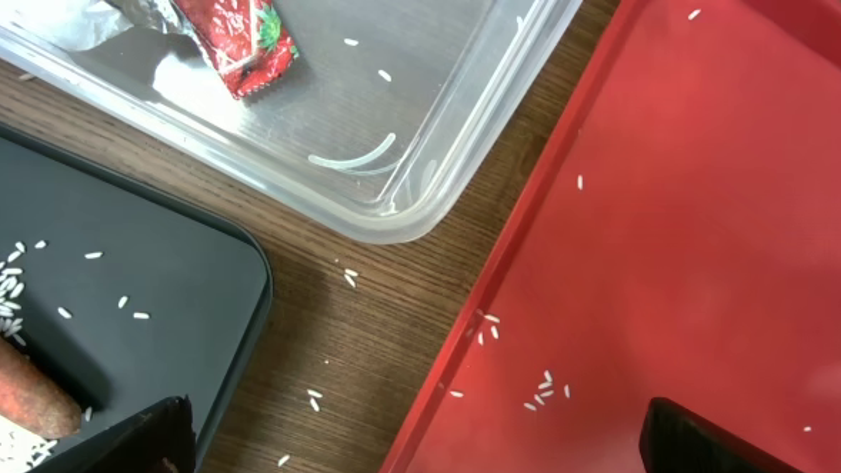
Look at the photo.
> Report the distance the red tray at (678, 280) lies ahead of the fingertips along the gripper's heading.
(1) 0.20 m
(2) 0.30 m
(3) 0.13 m
(4) 0.09 m
3
> Does the end effector need a leftward or rightward shift to align with the red tray?
(1) left
(2) right
2
